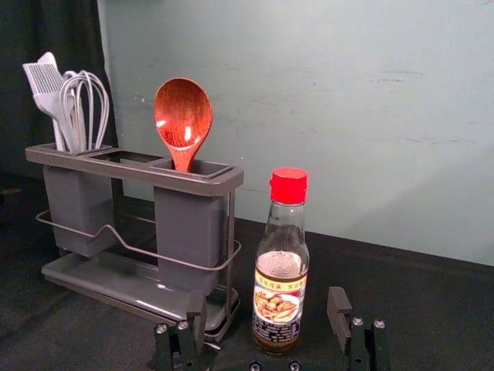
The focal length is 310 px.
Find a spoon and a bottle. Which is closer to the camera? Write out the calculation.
Spoon: at (184, 116), depth ≈ 29.9 cm
Bottle: at (279, 290), depth ≈ 25.0 cm
Compare the depths: 25.0 < 29.9
Closer: bottle
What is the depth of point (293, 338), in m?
0.274
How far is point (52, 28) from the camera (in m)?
0.789
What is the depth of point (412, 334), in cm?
31.4
